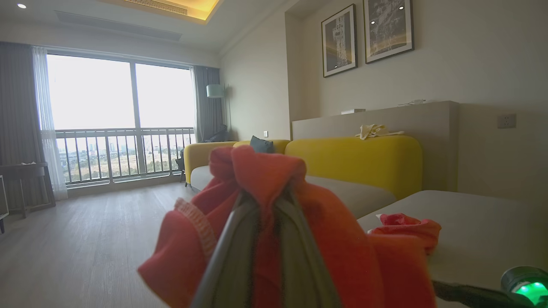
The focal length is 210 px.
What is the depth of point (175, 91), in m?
3.482
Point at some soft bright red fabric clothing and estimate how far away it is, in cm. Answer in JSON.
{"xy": [402, 225], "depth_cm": 53.5}
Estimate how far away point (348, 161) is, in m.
1.469
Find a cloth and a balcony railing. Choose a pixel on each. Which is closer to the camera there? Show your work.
Cloth: at (371, 131), depth ≈ 142.7 cm
Balcony railing: at (120, 153), depth ≈ 306.9 cm
Compare the depths: 142.7 < 306.9
Closer to the camera: cloth
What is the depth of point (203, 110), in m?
3.557
